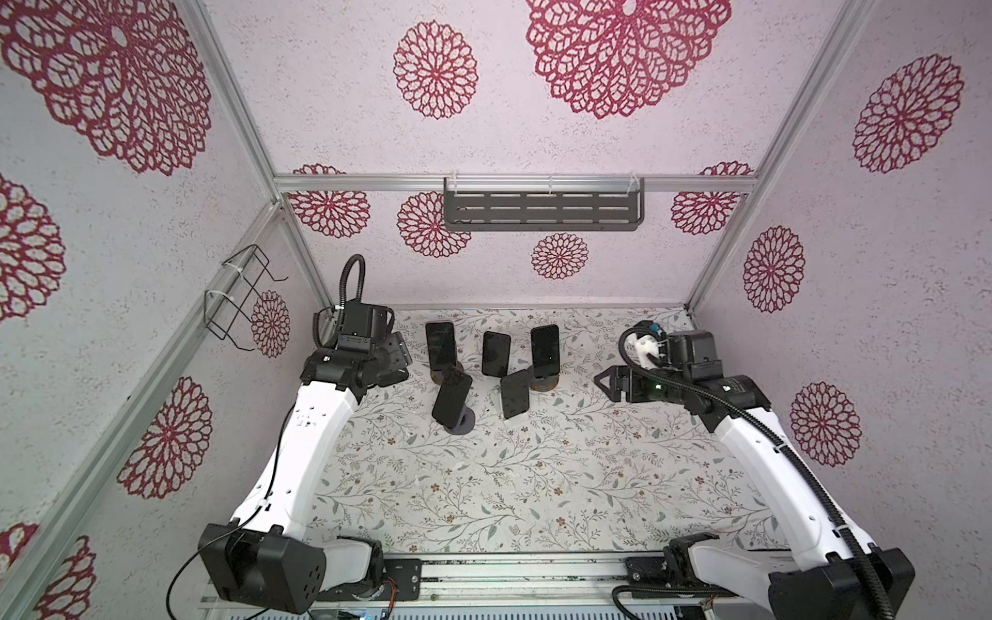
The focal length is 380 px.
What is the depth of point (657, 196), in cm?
100.0
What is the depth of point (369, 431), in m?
0.965
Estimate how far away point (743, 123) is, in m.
0.859
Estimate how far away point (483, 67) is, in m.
0.780
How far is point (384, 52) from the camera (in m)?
0.757
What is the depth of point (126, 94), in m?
0.587
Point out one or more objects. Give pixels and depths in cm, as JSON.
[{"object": "grey round stand front", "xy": [466, 420], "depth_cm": 98.4}]
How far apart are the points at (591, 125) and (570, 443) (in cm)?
74.0
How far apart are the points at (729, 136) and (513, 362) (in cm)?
75.3
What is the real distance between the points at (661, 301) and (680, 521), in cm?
70.9
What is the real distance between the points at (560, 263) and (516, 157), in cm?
35.8
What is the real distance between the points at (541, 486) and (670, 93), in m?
0.899
